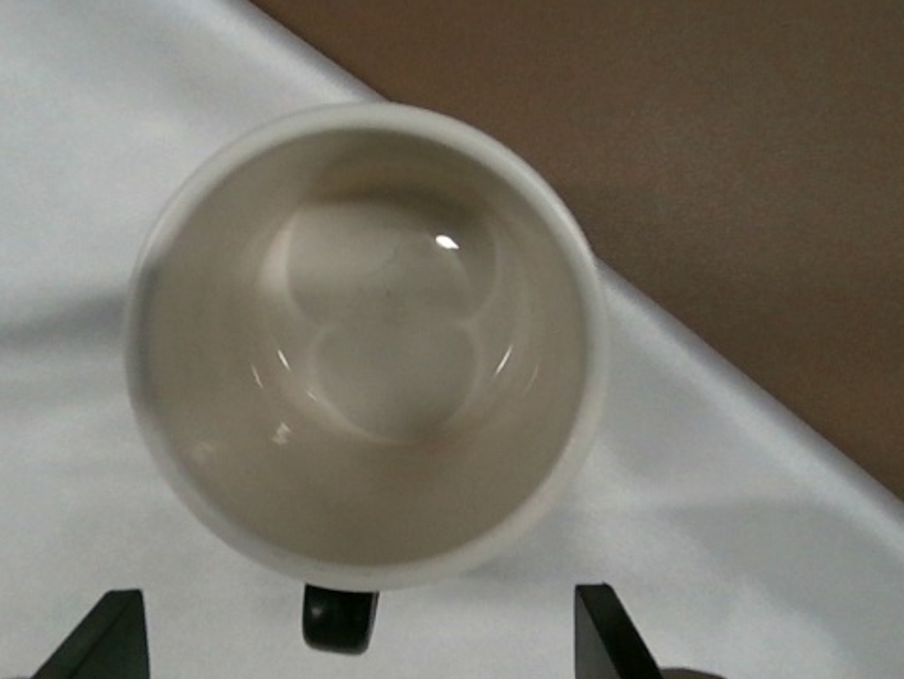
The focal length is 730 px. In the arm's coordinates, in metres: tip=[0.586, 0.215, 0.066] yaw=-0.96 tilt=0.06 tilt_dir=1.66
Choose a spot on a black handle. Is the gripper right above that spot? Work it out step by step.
Black handle: at (337, 619)
Spot straight below the gripper: (385, 503)
Gap right in the image ≈ -0.015 m
Gap up in the image ≈ -0.034 m
Image right, in the arm's axes = (cos(yaw), sin(yaw)) = (cos(-0.96), sin(-0.96)) = (0.574, -0.819)
Image up, in the arm's axes = (-sin(yaw), cos(yaw)) = (0.819, 0.574)
Move = gap right * image right + gap up * image up = -0.015 * (0.574, -0.819) + (-0.034) * (0.819, 0.574) = (-0.036, -0.007) m
Goal = tip + move = (0.586, 0.215) + (-0.036, -0.007) = (0.550, 0.208) m
Distance to move = sqrt((-0.036)^2 + (-0.007)^2) = 0.037 m
Lined up (within 0.02 m)? 0.037 >= 0.02, so no
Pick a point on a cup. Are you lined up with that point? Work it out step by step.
Cup: at (365, 330)
Spot straight below the gripper: (385, 503)
Gap right in the image ≈ -0.005 m
Gap up in the image ≈ 0.055 m
Image right, in the arm's axes = (cos(yaw), sin(yaw)) = (cos(-0.96), sin(-0.96)) = (0.574, -0.819)
Image up, in the arm's axes = (-sin(yaw), cos(yaw)) = (0.819, 0.574)
Move = gap right * image right + gap up * image up = -0.005 * (0.574, -0.819) + 0.055 * (0.819, 0.574) = (0.042, 0.036) m
Goal = tip + move = (0.586, 0.215) + (0.042, 0.036) = (0.628, 0.251) m
Distance to move = sqrt(0.042^2 + 0.036^2) = 0.055 m
Lined up (within 0.02 m)? 0.055 >= 0.02, so no
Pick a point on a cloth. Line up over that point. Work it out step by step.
Cloth: at (23, 66)
Spot straight below the gripper: (385, 503)
Gap right in the image ≈ -0.110 m
Gap up in the image ≈ 0.137 m
Image right, in the arm's axes = (cos(yaw), sin(yaw)) = (cos(-0.96), sin(-0.96)) = (0.574, -0.819)
Image up, in the arm's axes = (-sin(yaw), cos(yaw)) = (0.819, 0.574)
Move = gap right * image right + gap up * image up = -0.110 * (0.574, -0.819) + 0.137 * (0.819, 0.574) = (0.049, 0.169) m
Goal = tip + move = (0.586, 0.215) + (0.049, 0.169) = (0.635, 0.384) m
Distance to move = sqrt(0.049^2 + 0.169^2) = 0.176 m
Lined up before the move (within 0.02 m)? 0.176 >= 0.02, so no
